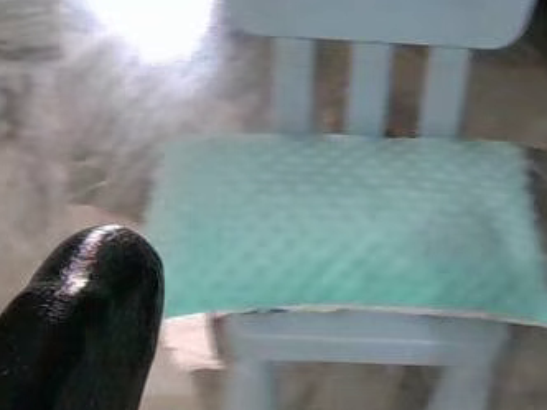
Find the depth of the pillow at (350,228). Use centimeters. Answer in JSON.

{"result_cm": 66.3}

Find the depth of the spot at pixel (211,252). Use centimeters. Answer in JSON.

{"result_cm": 65.9}

distance camera the spot at pixel (300,63)
Use centimeters. Answer in JSON.

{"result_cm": 77.9}

50 centimeters: is the spot at pixel (236,326) farther than that from the camera? Answer in JSON.

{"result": true}

